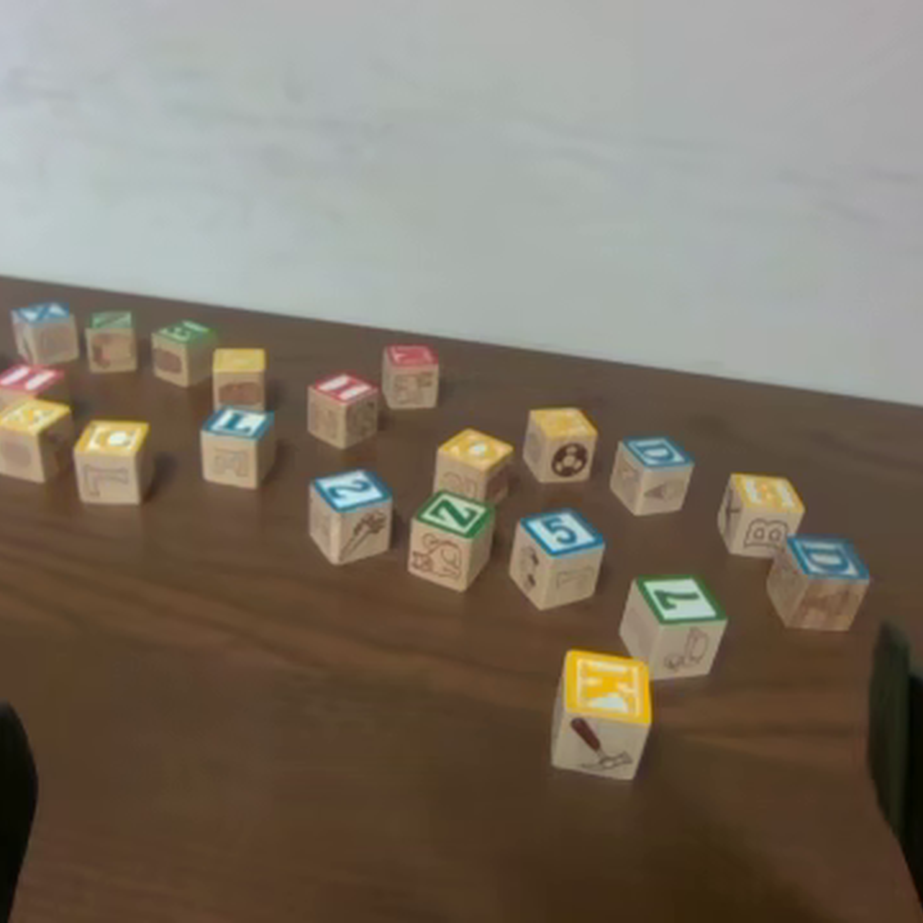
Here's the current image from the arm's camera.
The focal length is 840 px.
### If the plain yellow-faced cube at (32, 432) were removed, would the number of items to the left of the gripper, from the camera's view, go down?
Yes.

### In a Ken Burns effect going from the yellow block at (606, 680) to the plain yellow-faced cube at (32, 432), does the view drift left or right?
Left.

